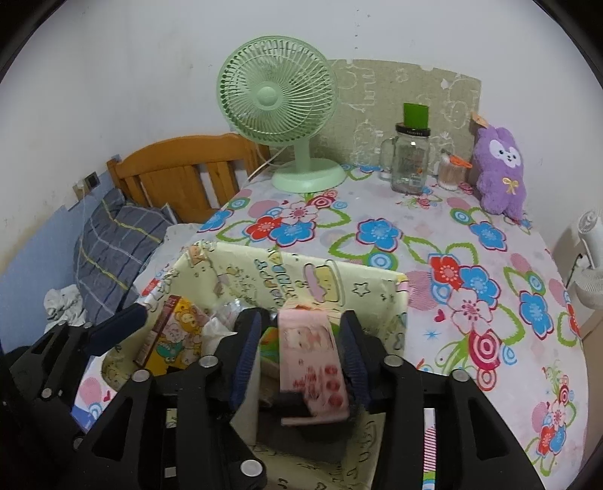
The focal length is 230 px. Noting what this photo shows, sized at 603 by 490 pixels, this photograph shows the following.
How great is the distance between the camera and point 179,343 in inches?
6.35

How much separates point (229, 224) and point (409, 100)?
49.1 cm

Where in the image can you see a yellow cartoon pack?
[173,335]

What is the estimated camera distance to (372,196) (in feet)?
1.422

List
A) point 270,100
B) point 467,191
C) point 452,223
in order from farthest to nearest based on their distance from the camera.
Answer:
point 467,191 > point 452,223 > point 270,100

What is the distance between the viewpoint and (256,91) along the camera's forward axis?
11.83 inches

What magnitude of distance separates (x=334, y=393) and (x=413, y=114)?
1.458 feet

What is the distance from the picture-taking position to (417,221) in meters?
0.360

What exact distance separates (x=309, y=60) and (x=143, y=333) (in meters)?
0.408

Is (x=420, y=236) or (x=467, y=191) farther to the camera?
(x=467, y=191)

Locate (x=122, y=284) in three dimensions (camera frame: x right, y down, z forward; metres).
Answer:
(-0.626, 0.092, 0.642)

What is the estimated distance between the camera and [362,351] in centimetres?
8.2

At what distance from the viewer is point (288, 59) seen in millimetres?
259

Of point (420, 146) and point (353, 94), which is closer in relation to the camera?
point (420, 146)

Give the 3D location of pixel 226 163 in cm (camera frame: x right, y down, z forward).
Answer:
(-23.0, -29.8, 66.2)

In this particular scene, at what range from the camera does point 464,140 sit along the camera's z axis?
404 millimetres

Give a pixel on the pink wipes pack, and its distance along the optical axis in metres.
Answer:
(312,361), 0.138 metres

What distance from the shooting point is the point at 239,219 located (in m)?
0.421

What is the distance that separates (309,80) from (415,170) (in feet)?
0.841

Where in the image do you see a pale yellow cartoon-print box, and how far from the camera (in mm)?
[338,279], 176 mm
